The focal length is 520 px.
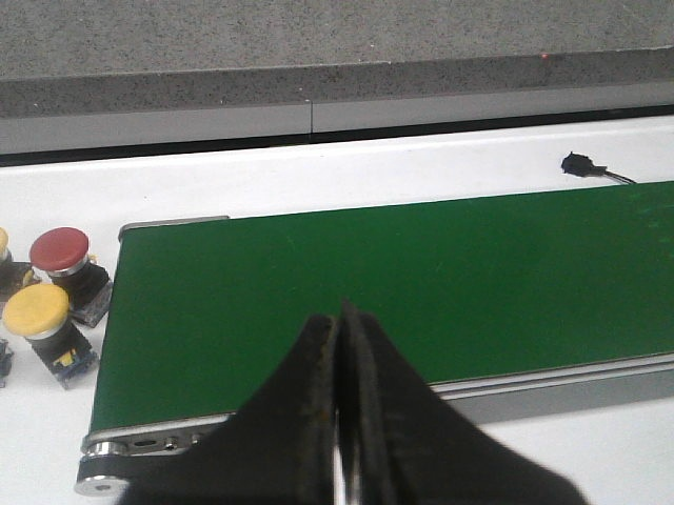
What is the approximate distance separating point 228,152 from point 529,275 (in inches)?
13.10

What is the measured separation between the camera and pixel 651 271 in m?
0.363

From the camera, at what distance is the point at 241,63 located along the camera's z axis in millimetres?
489

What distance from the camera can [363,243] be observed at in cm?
37.6

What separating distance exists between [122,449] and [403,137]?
415mm

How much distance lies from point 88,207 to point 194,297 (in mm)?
210

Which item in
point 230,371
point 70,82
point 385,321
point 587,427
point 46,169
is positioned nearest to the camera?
point 230,371

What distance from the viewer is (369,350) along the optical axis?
9.6cm

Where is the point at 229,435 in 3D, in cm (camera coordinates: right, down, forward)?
(-1.4, 2.7, 6.8)

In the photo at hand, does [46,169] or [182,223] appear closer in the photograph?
[182,223]

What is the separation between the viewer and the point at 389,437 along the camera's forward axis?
0.224 ft

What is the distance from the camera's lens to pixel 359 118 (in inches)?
21.90

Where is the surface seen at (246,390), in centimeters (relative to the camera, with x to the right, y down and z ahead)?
(-5.2, 9.3, 29.9)

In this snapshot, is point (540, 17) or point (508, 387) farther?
point (540, 17)

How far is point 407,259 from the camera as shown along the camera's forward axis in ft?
1.206

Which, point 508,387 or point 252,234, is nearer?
point 508,387

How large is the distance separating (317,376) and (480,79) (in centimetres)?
50.2

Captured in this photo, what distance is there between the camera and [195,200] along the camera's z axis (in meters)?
0.497

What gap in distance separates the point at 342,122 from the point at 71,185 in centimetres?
27.9

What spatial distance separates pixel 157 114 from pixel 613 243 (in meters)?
0.420

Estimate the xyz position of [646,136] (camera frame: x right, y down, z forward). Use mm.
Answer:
(346, -104, 586)

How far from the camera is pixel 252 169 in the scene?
530mm

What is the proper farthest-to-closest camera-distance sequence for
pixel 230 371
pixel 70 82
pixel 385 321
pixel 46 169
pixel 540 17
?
pixel 540 17 > pixel 46 169 > pixel 70 82 > pixel 385 321 > pixel 230 371
